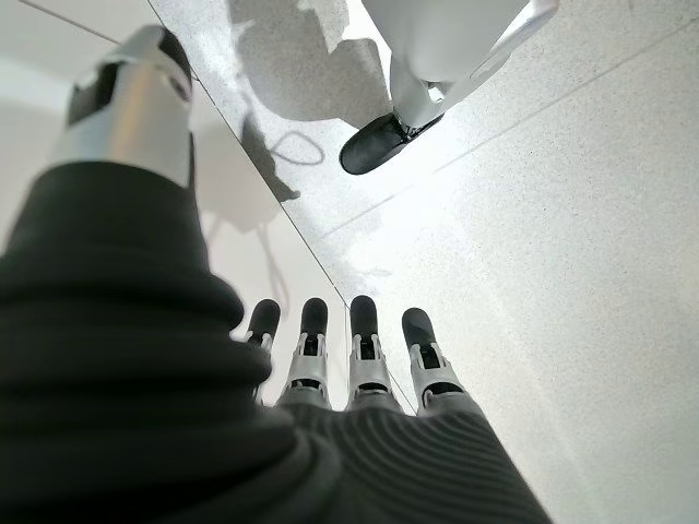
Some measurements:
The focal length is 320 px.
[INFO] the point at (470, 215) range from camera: 22 inches
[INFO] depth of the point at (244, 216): 13 inches
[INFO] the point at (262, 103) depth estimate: 20 inches
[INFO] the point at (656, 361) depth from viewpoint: 25 inches
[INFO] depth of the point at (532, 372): 26 inches
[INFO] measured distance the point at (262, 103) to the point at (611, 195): 24 inches
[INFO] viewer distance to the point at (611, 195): 22 inches
